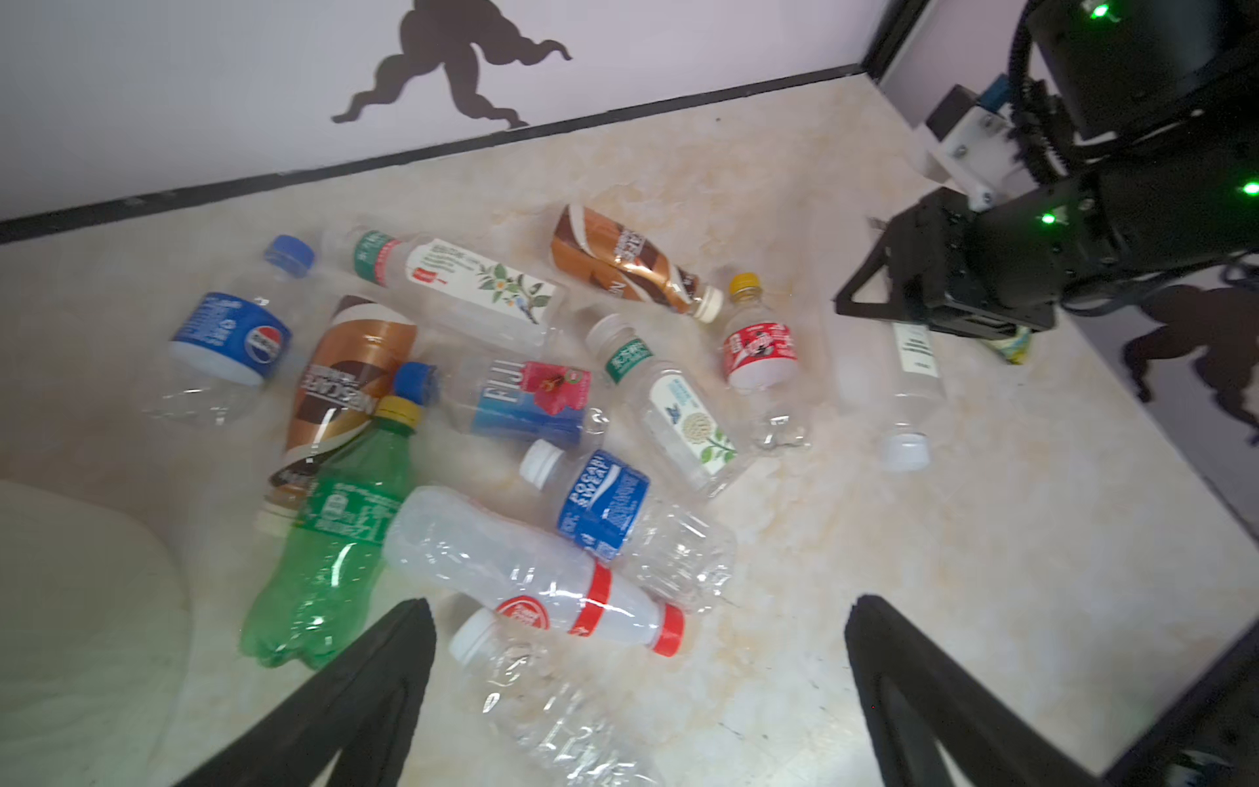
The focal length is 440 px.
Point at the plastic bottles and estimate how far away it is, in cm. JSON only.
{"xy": [602, 505], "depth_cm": 29.4}
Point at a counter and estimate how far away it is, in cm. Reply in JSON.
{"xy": [968, 545], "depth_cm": 38.5}
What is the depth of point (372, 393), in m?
0.321
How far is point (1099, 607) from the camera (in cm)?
37.8
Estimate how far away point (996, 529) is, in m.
0.394
